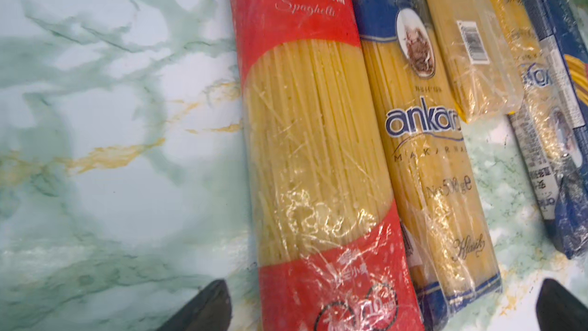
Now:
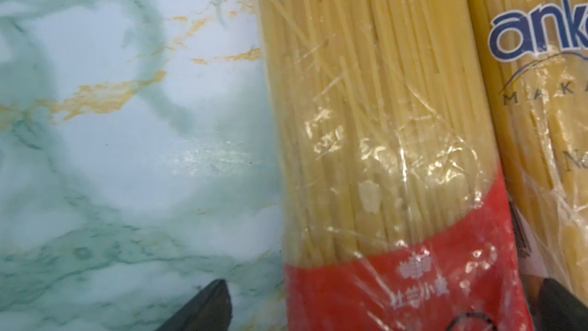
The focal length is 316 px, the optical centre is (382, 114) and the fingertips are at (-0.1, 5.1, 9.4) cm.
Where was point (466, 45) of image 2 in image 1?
[373, 127]
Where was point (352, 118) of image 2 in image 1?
[310, 168]
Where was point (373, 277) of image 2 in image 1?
[324, 264]
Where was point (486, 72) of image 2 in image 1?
[384, 142]
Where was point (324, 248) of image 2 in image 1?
[291, 250]
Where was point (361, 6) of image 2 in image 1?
[315, 103]
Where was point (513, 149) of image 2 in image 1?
[400, 187]
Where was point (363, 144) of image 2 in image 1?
[317, 183]
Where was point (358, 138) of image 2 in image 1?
[314, 180]
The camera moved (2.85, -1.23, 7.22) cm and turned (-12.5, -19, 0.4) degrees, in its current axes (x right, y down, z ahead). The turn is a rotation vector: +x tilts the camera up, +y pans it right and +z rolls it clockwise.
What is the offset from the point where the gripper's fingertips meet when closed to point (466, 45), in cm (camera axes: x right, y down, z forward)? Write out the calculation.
Same point in image 1: (373, 127)
Lens distortion: small
Without the rotation = (373, 127) rotated by (12.5, 19, -0.4) degrees = (482, 55)
Parallax in x = 482 - 466 = 16 px
Pixels from centre = 482 - 382 = 100 px
Depth = (focal length · move right - pixels from centre · move ahead) / parallax = (316 · 2.85 - 100 · 7.22) / 16 = (900.6 - 722) / 16 = 178.6 / 16 = 11.2 cm
Right of the camera = (x - centre x) · depth / focal length = (466 - 382) · 11.2 / 316 = 3.0 cm
Down from the camera = (y - centre y) · depth / focal length = (45 - 114) · 11.2 / 316 = -2.4 cm
Offset = (right, down, depth) - fingertips = (3.0, -2.4, 11.2) - (-0.1, 5.1, 9.4) = (3.1, -7.5, 1.8) cm
Is that point where the fingertips would close? no
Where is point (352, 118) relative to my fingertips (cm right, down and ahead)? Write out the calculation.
Same point in image 1: (310, 168)
Lens distortion: small
Without the rotation = (310, 168) rotated by (12.5, 19, -0.4) degrees = (417, 98)
Parallax in x = 417 - 352 = 65 px
Pixels from centre = 417 - 382 = 35 px
Depth = (focal length · move right - pixels from centre · move ahead) / parallax = (316 · 2.85 - 35 · 7.22) / 65 = (900.6 - 252.7) / 65 = 647.9 / 65 = 10.0 cm
Right of the camera = (x - centre x) · depth / focal length = (352 - 382) · 10.0 / 316 = -0.9 cm
Down from the camera = (y - centre y) · depth / focal length = (118 - 114) · 10.0 / 316 = 0.1 cm
Offset = (right, down, depth) - fingertips = (-0.9, 0.1, 10.0) - (-0.1, 5.1, 9.4) = (-0.8, -5.0, 0.6) cm
Is that point where the fingertips would close? no
